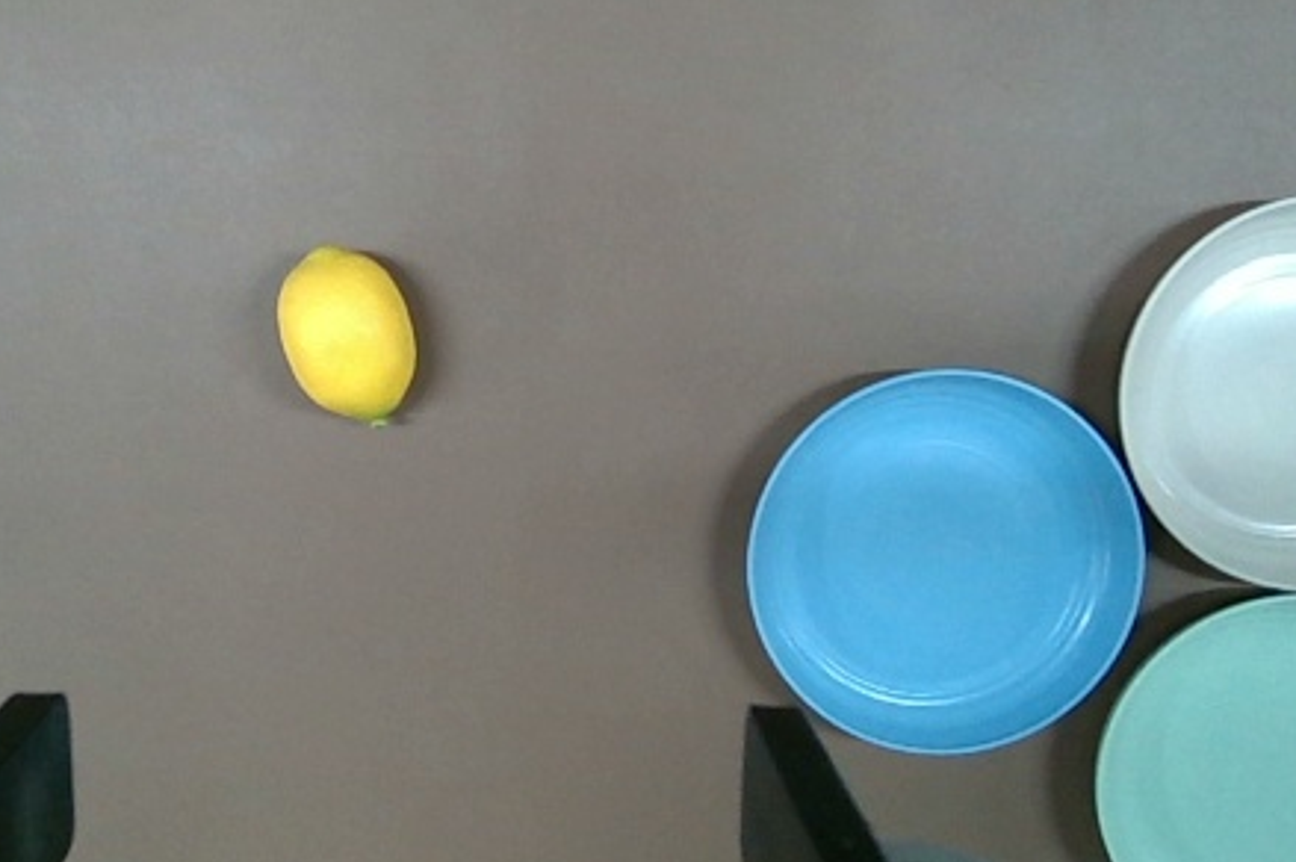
The blue plate seen at (949,562) is roughly 19.9 centimeters across.
The span of the yellow lemon from edge to edge is 7.3 centimeters.
A straight line from the yellow lemon seen at (349,335) to the mint green plate seen at (1267,774) would be 52.1 centimeters long.
Seen from the camera, the beige plate seen at (1285,394) lies at a depth of 57.3 centimeters.
